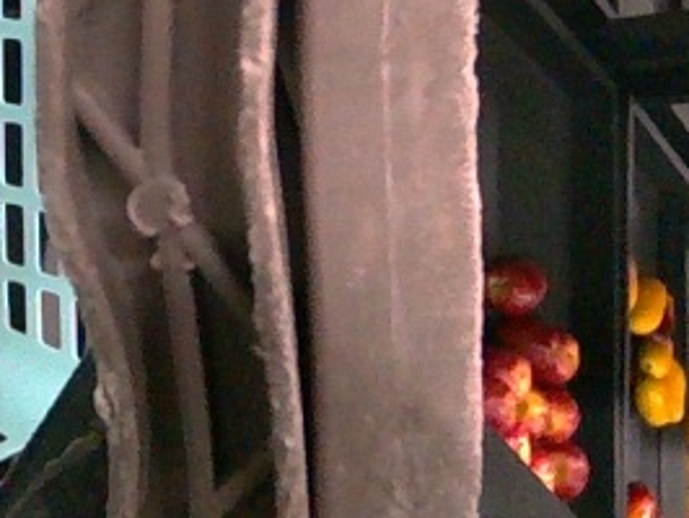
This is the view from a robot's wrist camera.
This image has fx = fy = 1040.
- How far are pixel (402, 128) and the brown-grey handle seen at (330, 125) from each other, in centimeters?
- 0.5 centimetres
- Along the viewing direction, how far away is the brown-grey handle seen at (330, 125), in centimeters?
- 7.0 centimetres
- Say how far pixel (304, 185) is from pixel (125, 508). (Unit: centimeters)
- 2.6 centimetres
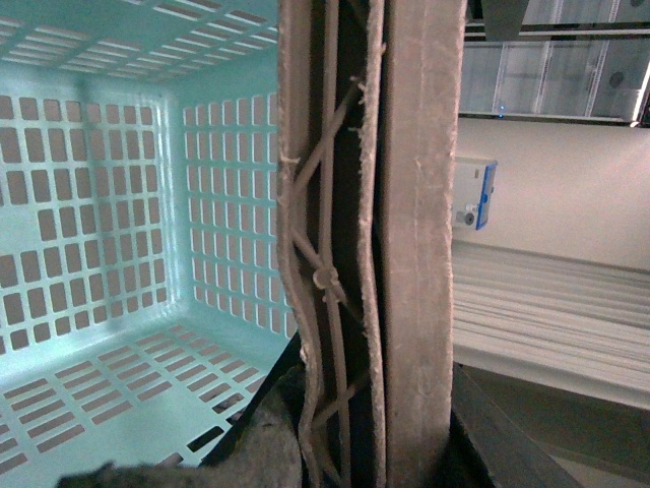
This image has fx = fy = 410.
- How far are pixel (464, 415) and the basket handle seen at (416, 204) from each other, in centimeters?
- 3.9 centimetres
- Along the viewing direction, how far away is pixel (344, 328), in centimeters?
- 7.8 centimetres
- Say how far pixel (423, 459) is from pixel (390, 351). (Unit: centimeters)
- 2.0 centimetres
